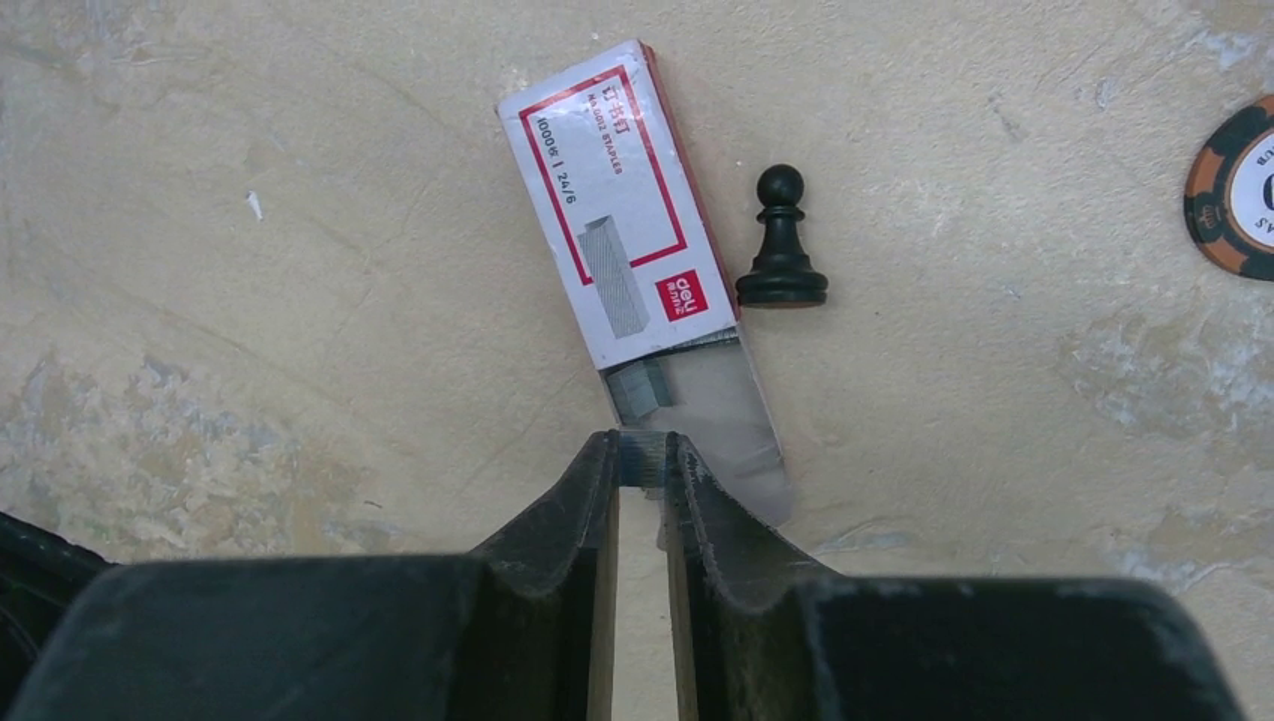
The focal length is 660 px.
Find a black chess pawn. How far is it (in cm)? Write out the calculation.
Location: (784, 284)
Edges: (781, 164), (781, 307)
Apparent size = 307 - 164 = 143 px
Physical size ≈ 3.3 cm
Depth = focal length * physical size / apparent size = 660 * 3.3 / 143 = 15.2 cm
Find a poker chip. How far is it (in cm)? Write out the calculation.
Location: (1232, 173)
Edges: (1228, 119), (1228, 271)
Apparent size = 271 - 119 = 152 px
Physical size ≈ 3.2 cm
Depth = focal length * physical size / apparent size = 660 * 3.2 / 152 = 13.9 cm
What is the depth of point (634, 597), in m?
0.192
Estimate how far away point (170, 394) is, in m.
0.207
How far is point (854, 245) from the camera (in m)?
0.157
